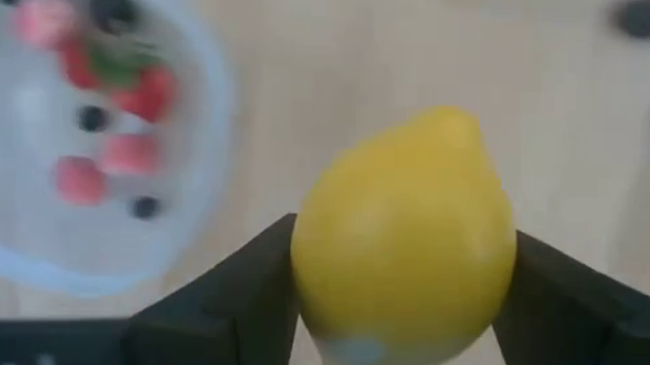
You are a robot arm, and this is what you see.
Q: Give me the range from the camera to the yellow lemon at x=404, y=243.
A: 7.5 centimeters
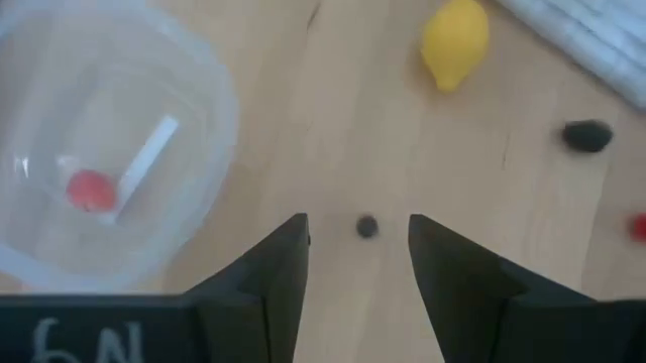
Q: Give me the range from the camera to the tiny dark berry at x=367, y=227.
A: 22.9 centimeters
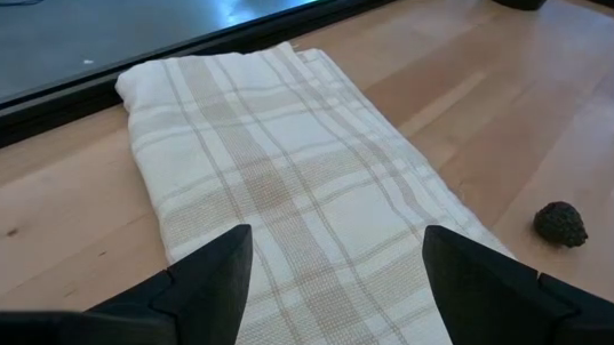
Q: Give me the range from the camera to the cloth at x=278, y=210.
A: 21.5 centimeters
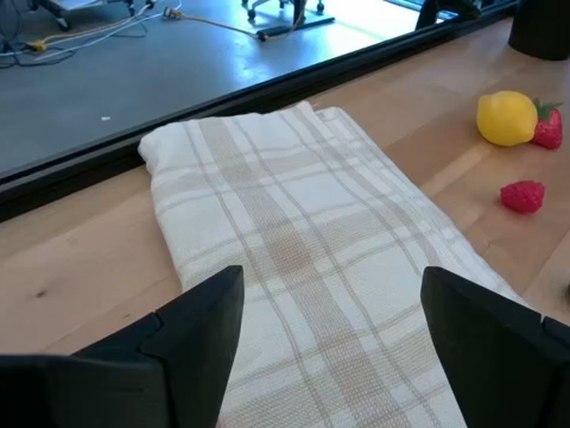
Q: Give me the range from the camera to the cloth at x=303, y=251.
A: 21.9 centimeters
